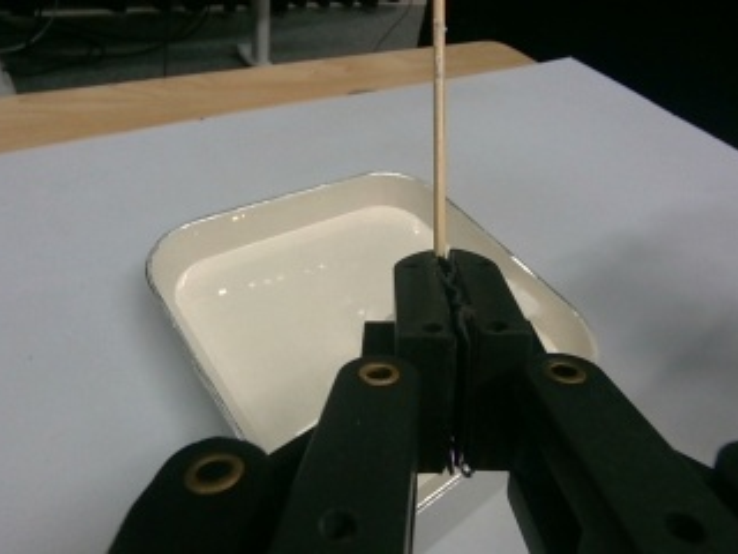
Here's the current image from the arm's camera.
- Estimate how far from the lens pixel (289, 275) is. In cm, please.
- 23.3 cm.
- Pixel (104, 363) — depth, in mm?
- 190 mm.
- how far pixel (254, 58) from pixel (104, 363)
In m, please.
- 1.690 m.
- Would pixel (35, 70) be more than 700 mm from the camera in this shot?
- Yep.
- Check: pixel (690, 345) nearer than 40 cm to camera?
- Yep.
